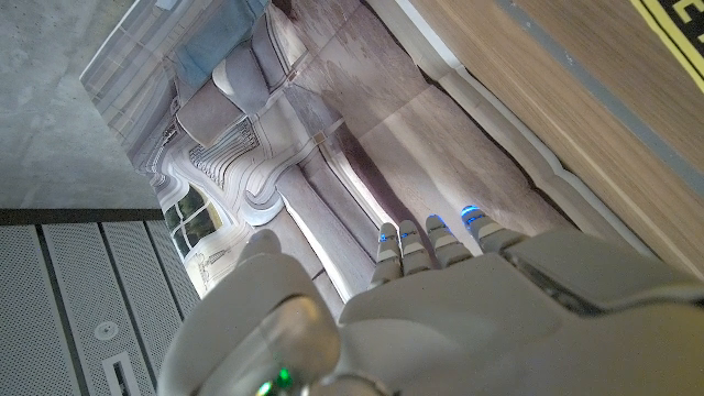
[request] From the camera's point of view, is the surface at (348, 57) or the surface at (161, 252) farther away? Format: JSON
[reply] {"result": "surface at (161, 252)"}
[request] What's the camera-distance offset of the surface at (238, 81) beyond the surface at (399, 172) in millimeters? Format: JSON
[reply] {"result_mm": 186}
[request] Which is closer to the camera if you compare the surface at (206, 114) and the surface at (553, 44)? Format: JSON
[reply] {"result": "surface at (553, 44)"}
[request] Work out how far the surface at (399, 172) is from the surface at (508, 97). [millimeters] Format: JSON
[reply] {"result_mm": 188}
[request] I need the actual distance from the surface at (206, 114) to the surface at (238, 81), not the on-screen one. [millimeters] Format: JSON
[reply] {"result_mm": 134}
